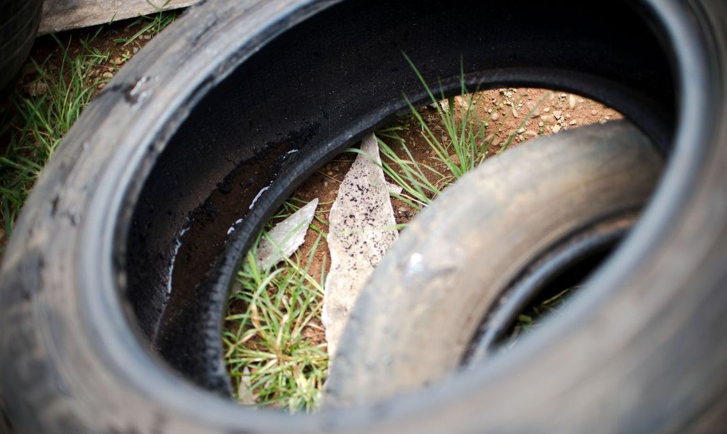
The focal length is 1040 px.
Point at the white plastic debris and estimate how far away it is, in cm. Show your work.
Pixel: (354, 236)
Opposite edges: (331, 357), (372, 134)
Size in pixels = sqrt((372 - 331)**2 + (357 - 134)**2) = 227 px
Actual size ~ 24.5 cm
Depth = focal length * actual size / size in pixels = 1040 * 24.5 / 227 = 112.2 cm
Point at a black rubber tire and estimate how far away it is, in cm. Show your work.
Pixel: (483, 254)
Opposite edges: (325, 389), (634, 126)
Size in pixels = sqrt((634 - 325)**2 + (389 - 126)**2) = 406 px
Actual size ~ 35.2 cm
Depth = focal length * actual size / size in pixels = 1040 * 35.2 / 406 = 90.2 cm
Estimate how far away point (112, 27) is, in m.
1.331
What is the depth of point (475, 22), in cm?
106.8
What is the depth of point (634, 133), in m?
0.941
